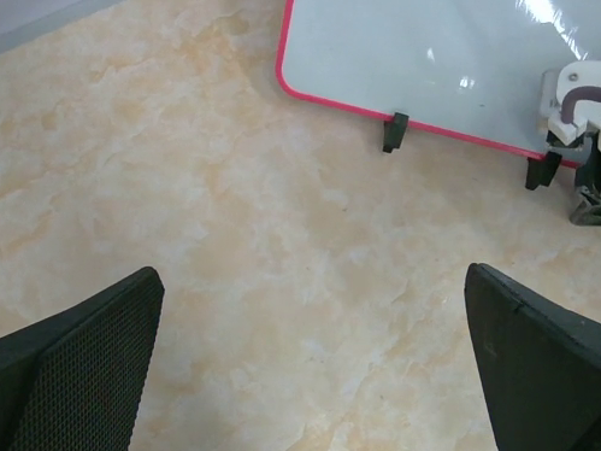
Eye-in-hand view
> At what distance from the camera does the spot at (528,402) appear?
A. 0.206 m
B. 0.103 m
B
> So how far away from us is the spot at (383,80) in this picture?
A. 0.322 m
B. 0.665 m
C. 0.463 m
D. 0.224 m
C
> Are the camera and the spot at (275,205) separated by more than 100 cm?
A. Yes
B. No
B
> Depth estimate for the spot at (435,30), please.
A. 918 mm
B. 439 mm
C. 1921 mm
B
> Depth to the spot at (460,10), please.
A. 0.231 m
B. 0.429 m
B
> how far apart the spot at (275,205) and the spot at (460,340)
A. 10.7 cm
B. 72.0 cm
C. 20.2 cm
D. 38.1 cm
C
